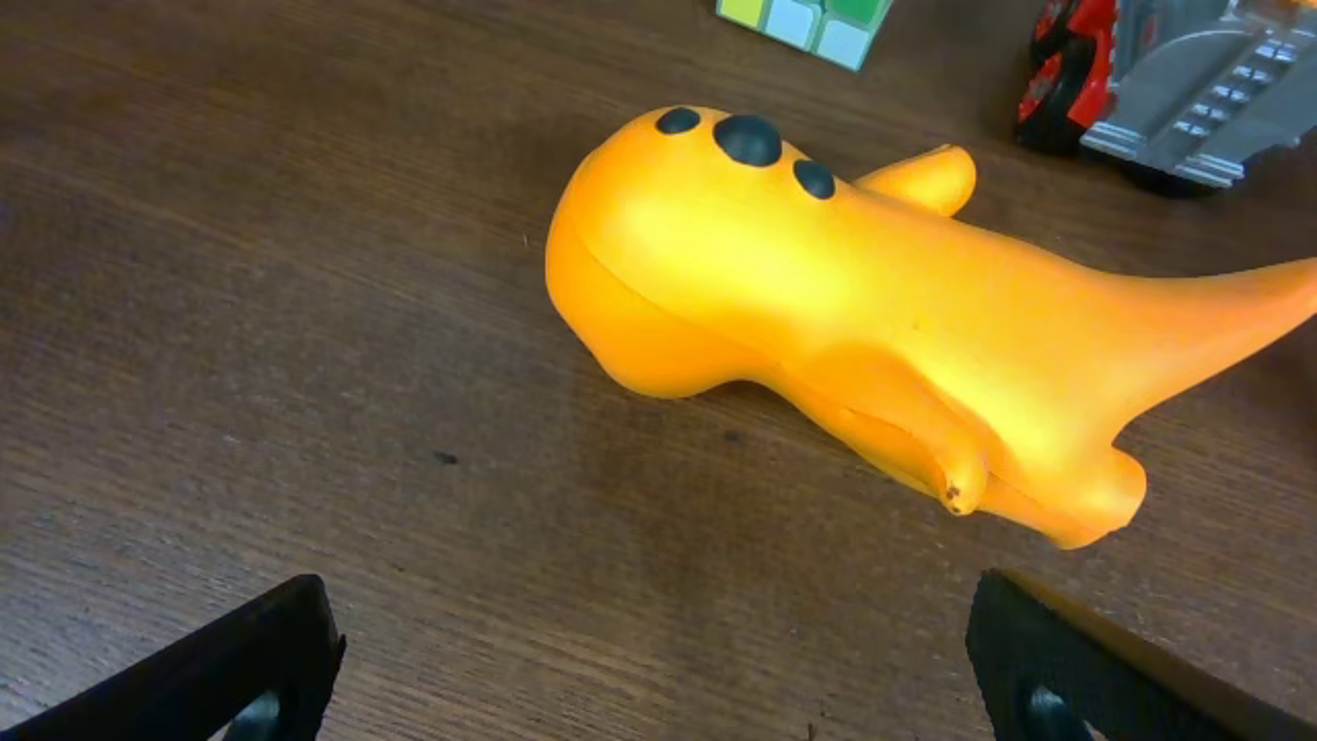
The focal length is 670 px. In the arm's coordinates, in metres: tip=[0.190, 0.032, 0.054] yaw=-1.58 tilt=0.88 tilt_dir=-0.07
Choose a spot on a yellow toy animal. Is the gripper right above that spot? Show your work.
Yellow toy animal: pixel (968, 353)
Where the gripper would land: (634, 633)
Gap right in the picture ≈ 0.061 m
Gap up in the picture ≈ 0.048 m
Picture right, in the arm's axes = (cos(yaw), sin(yaw)) = (cos(-1.58), sin(-1.58)) = (-0.009, -1.000)
Picture up, in the arm's axes = (-sin(yaw), cos(yaw)) = (1.000, -0.009)
Move = gap right × picture right + gap up × picture up = 0.061 × (-0.009, -1.000) + 0.048 × (1.000, -0.009) = (0.047, -0.061) m
New position = tip + move = (0.190, 0.032) + (0.047, -0.061) = (0.237, -0.029) m
Distance to move = √(0.047² + (-0.061)²) = 0.077 m
Lined up (within 0.02 m)? 0.077 ≥ 0.02, so no
